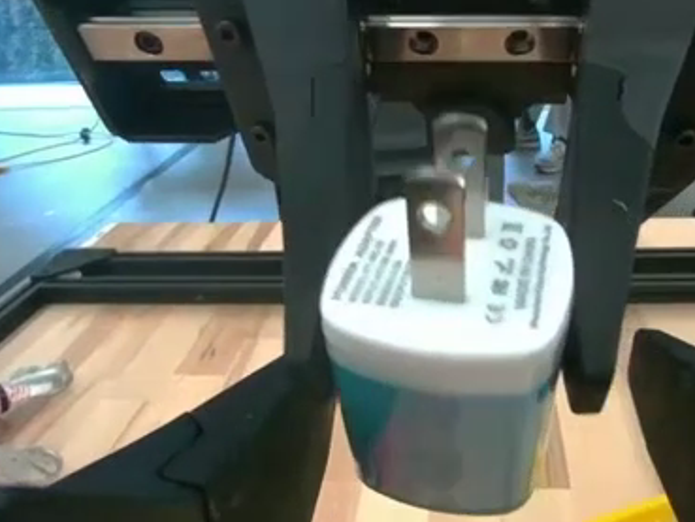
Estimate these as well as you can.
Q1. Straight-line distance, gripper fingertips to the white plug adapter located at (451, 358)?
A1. 0.04 metres

